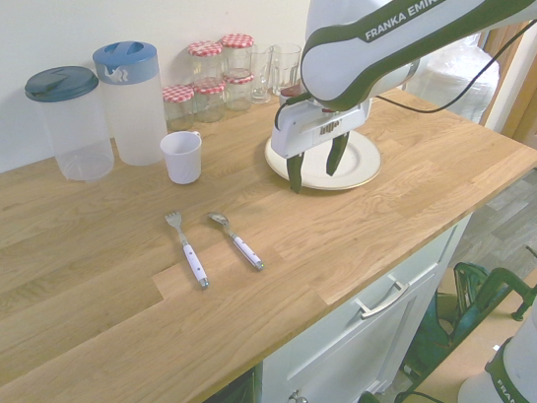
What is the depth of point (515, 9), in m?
0.31
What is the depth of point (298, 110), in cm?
58.1
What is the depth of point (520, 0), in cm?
30.4
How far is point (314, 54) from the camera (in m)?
0.44
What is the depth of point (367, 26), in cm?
39.1
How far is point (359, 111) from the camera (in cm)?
66.3
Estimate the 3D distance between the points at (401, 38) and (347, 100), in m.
0.09
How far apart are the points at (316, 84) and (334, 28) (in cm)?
6.3
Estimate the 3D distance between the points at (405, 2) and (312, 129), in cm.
27.5
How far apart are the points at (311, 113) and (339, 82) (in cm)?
16.5
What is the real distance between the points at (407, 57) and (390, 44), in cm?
2.1
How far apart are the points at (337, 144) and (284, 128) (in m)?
0.16
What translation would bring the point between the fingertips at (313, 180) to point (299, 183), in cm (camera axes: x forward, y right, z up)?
-4.2, -3.4, -0.4
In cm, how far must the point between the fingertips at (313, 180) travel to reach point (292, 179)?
5.6
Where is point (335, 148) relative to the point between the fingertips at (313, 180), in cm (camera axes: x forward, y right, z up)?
-2.1, 3.5, 6.0
